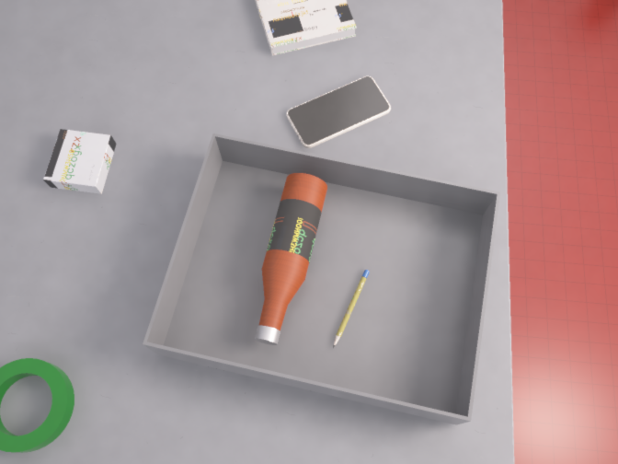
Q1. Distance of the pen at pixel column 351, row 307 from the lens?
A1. 807 mm

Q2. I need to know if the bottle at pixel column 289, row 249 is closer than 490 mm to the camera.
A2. no

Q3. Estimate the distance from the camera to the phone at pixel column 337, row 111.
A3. 919 mm

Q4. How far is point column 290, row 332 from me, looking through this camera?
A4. 802 mm

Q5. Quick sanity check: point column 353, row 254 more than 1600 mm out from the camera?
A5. no

